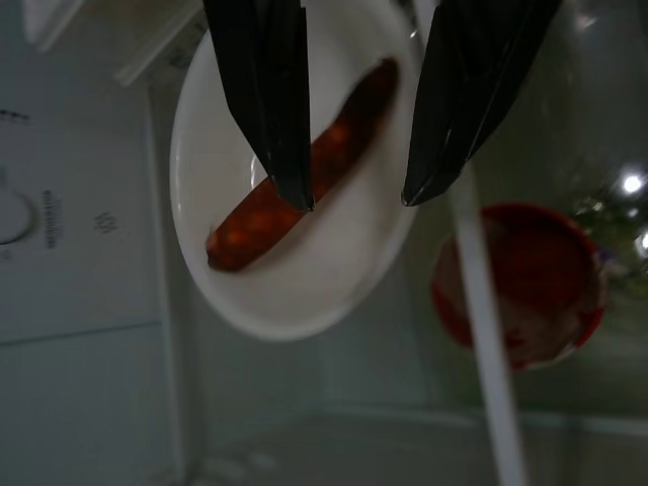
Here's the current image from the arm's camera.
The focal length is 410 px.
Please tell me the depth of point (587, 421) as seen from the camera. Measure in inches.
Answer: approximately 9.5 in
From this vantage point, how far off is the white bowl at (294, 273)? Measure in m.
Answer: approximately 0.194 m
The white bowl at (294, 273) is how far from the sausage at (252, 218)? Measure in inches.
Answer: approximately 1.4 in
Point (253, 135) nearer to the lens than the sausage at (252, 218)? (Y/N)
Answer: Y
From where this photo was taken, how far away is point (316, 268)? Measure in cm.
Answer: approximately 19.0 cm
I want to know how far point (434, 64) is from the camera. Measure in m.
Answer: approximately 0.078 m
